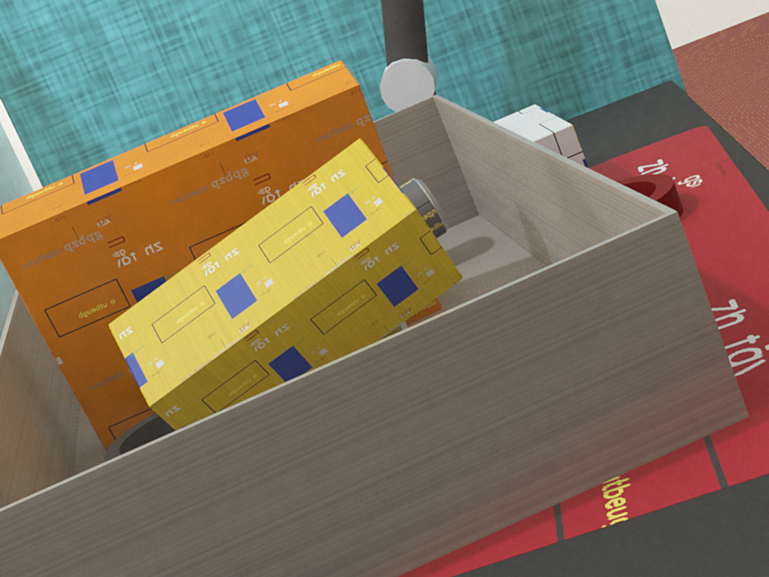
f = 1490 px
### From where the camera stands, is the box seen at x=286, y=292 or the point at x=485, y=268 closer? Tell me briefly.
The box seen at x=286, y=292, I think.

### From where the camera stands, is the point at x=208, y=202 or the point at x=105, y=533 closer? Tell me briefly.
The point at x=105, y=533, I think.

### From where the camera stands, is the point at x=269, y=170 or the point at x=752, y=20 closer? Tell me briefly.
The point at x=269, y=170, I think.

### From where the camera stands, is the point at x=528, y=98 or the point at x=45, y=397 closer? Tell me briefly.
The point at x=45, y=397, I think.

### Kindly provide the distance between the box seen at x=286, y=292 and the point at x=208, y=202. A rough figure will do. Tell me briefly.
I get 24 centimetres.

